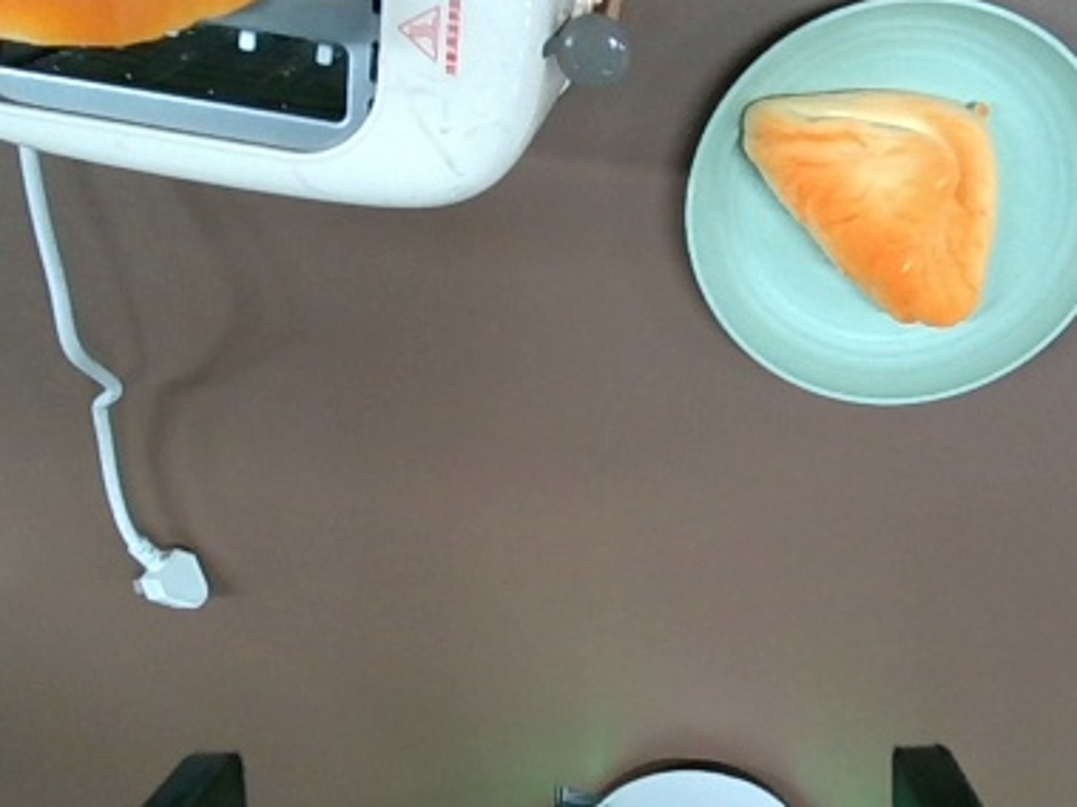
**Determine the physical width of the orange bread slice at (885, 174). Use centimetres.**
That'd be about 10 centimetres.

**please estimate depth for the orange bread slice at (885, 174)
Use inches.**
That's 19 inches.

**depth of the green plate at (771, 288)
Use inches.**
The green plate at (771, 288) sits about 21 inches away.

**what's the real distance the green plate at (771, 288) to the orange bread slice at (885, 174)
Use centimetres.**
The distance is about 9 centimetres.

